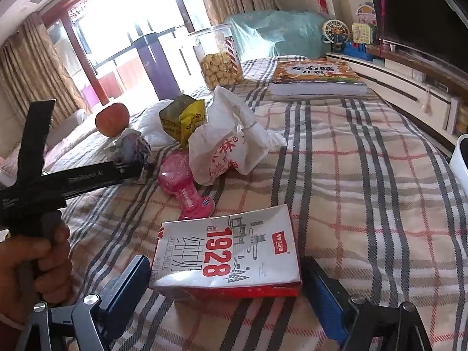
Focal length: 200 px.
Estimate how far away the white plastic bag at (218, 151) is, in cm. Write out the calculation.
True span ≈ 7.8 cm
Edges: (193, 180), (254, 114)
Span in pixels = sqrt((254 - 193)^2 + (180 - 114)^2) = 90 px
Distance = focal length * true span / span in pixels = 200 * 7.8 / 90 = 17.3 cm
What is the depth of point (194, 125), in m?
0.197
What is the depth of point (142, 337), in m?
0.109
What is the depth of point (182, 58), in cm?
302.5
